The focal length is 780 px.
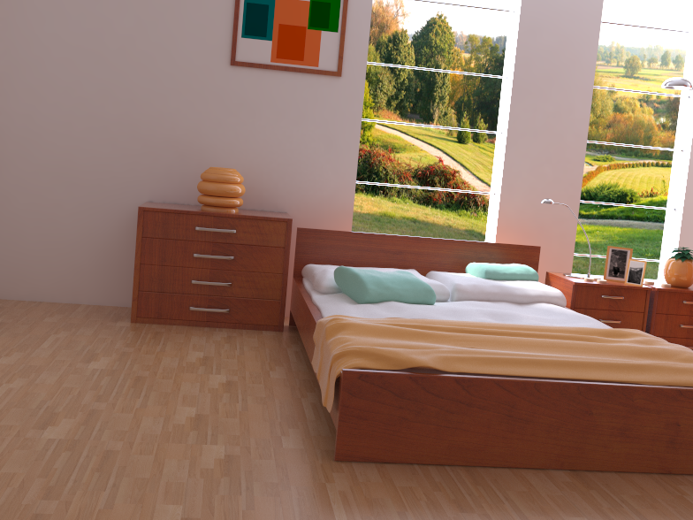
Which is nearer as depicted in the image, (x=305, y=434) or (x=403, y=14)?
(x=305, y=434)

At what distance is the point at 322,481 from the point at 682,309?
2738mm

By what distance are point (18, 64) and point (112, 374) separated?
208 cm

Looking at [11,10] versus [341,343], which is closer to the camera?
[341,343]

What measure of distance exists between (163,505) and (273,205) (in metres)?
2.68

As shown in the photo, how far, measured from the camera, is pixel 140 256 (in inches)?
162

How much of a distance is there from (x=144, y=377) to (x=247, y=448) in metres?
0.85

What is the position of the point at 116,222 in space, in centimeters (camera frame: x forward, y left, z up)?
(447, 132, 22)

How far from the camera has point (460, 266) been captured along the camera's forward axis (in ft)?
14.9

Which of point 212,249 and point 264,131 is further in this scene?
point 264,131

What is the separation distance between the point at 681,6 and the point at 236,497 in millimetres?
6014

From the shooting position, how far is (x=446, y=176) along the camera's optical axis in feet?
22.4

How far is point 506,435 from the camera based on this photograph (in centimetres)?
258

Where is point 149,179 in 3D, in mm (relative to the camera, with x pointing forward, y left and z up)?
(4461, 1129, 464)

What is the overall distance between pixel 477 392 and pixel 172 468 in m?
0.98

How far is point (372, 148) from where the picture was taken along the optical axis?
6.72m

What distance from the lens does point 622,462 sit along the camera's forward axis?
265cm

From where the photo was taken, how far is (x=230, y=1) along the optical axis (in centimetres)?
439

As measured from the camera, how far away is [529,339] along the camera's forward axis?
2994 mm

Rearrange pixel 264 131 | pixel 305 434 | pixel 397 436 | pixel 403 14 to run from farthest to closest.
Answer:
pixel 403 14, pixel 264 131, pixel 305 434, pixel 397 436

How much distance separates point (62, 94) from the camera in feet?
14.2

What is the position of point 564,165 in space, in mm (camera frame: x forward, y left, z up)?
(4813, -1333, 577)

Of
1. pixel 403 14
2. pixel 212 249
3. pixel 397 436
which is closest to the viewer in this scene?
pixel 397 436
